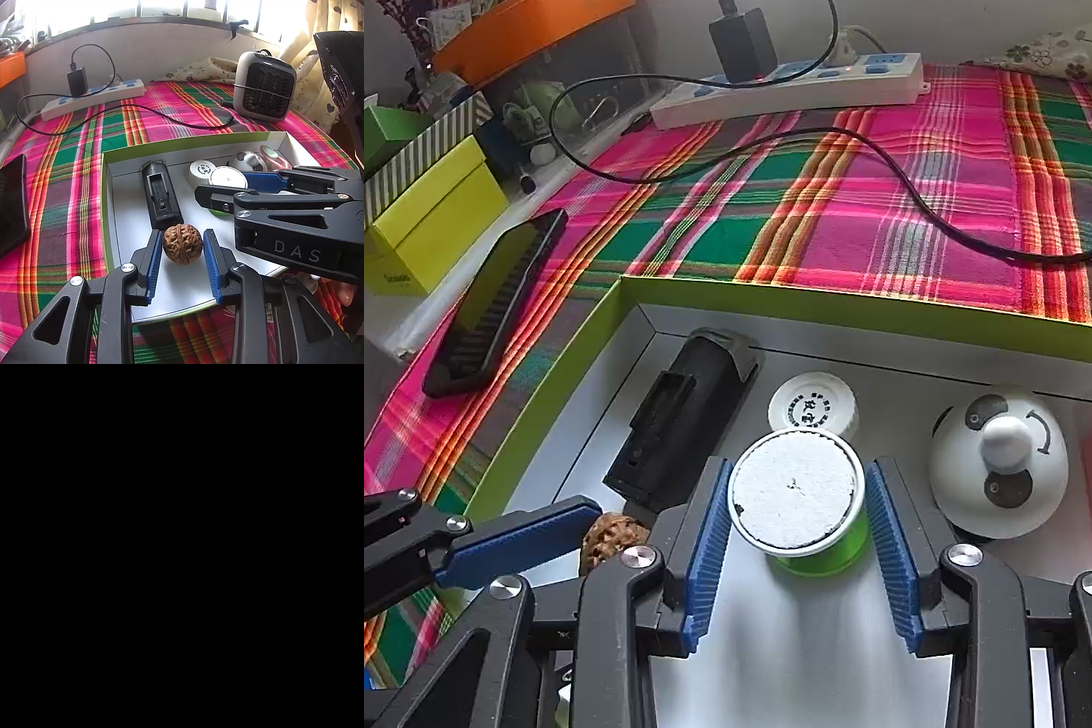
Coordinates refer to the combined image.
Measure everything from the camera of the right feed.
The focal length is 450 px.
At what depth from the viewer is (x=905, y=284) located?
0.172m

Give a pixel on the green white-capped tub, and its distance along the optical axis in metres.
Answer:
(800, 500), 0.102 metres

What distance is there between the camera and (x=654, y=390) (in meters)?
0.153

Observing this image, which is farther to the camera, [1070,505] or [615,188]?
[615,188]

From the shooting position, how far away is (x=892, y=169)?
0.230 metres

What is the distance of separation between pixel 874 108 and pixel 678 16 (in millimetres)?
346

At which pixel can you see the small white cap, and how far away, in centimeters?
(813, 407), 13.1 centimeters

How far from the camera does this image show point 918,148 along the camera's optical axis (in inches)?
9.32

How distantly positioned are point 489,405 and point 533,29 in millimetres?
402

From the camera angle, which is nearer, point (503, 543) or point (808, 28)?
point (503, 543)

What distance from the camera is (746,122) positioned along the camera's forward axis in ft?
1.137

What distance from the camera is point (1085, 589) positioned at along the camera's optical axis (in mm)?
54

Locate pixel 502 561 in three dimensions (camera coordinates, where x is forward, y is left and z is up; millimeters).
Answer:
(117, 71, -59)

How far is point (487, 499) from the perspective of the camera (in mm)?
139

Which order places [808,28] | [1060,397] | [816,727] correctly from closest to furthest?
[816,727], [1060,397], [808,28]

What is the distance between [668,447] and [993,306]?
129 mm

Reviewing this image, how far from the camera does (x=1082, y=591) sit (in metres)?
0.054

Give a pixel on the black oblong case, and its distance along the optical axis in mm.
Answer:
[683,422], 144 mm

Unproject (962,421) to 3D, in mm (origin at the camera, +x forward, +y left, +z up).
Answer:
(113, -64, -16)

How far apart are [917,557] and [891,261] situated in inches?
5.51
